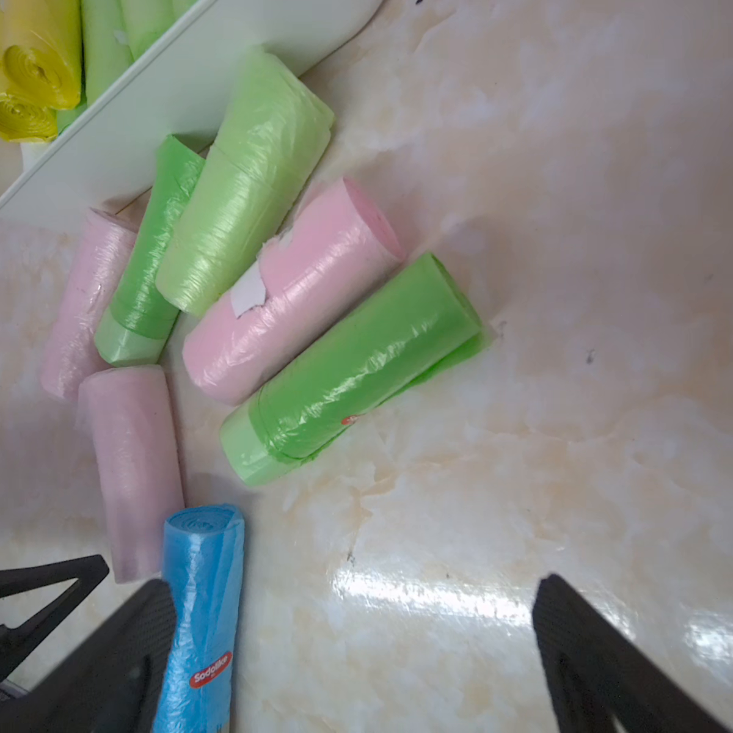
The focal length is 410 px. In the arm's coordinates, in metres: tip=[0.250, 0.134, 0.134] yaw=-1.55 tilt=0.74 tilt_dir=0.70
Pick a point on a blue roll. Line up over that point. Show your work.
Blue roll: at (206, 530)
Going straight down, the gripper lands at: (474, 499)
Gap right in the picture ≈ -0.153 m
Gap up in the picture ≈ -0.029 m
Picture right, in the arm's axes = (cos(yaw), sin(yaw)) = (cos(-1.55), sin(-1.55)) = (0.021, -1.000)
Picture up, in the arm's axes = (-sin(yaw), cos(yaw)) = (1.000, 0.021)
Move = gap right · picture right + gap up · picture up = -0.153 · (0.021, -1.000) + (-0.029) · (1.000, 0.021) = (-0.032, 0.152) m
New position = tip + move = (0.250, 0.134) + (-0.032, 0.152) = (0.218, 0.286) m
Length of the move = √((-0.032)² + 0.152²) = 0.155 m
Already lined up (within 0.02 m)? 0.155 ≥ 0.02, so no
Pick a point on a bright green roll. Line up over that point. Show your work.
Bright green roll: at (137, 322)
Going straight down, the gripper lands at: (474, 499)
Gap right in the picture ≈ -0.216 m
Gap up in the picture ≈ 0.096 m
Picture right, in the arm's axes = (cos(yaw), sin(yaw)) = (cos(-1.55), sin(-1.55)) = (0.021, -1.000)
Picture up, in the arm's axes = (-sin(yaw), cos(yaw)) = (1.000, 0.021)
Move = gap right · picture right + gap up · picture up = -0.216 · (0.021, -1.000) + 0.096 · (1.000, 0.021) = (0.091, 0.218) m
New position = tip + move = (0.250, 0.134) + (0.091, 0.218) = (0.341, 0.352) m
Length of the move = √(0.091² + 0.218²) = 0.236 m
Already lined up (within 0.02 m)? 0.236 ≥ 0.02, so no
